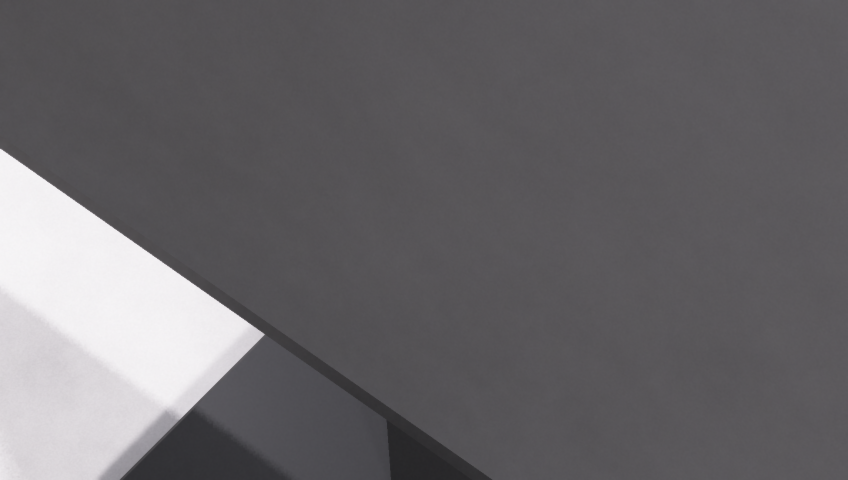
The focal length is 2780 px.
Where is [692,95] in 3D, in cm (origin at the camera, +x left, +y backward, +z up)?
(-6.6, -68.2, 3.6)

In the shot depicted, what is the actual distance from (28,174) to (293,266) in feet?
0.774

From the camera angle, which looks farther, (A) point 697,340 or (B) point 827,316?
(A) point 697,340

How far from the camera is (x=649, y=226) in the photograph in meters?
0.740

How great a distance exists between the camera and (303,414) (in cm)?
103.7

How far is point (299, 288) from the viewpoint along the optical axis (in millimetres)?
923

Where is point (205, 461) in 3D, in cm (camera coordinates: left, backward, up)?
(8.1, -102.7, -8.2)

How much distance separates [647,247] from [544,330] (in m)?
0.083

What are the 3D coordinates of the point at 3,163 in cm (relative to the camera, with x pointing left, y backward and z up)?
(17.0, -111.9, 3.1)

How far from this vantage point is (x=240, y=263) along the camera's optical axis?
0.941m

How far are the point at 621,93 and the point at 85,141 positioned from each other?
306 mm

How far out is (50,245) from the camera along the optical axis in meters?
1.096

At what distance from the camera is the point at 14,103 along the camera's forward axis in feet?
3.213

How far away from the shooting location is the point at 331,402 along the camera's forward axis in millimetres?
1040

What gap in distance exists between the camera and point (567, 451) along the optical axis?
86.9 centimetres

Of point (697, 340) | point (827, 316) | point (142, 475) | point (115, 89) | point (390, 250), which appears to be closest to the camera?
point (827, 316)

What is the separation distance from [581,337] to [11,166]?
1.243 feet

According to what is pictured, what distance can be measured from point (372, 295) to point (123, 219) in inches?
5.32

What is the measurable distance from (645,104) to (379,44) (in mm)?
101

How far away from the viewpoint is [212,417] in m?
1.038

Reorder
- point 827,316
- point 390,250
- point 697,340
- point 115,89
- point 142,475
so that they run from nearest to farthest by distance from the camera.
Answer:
point 827,316 < point 697,340 < point 390,250 < point 115,89 < point 142,475

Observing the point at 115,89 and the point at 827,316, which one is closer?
the point at 827,316
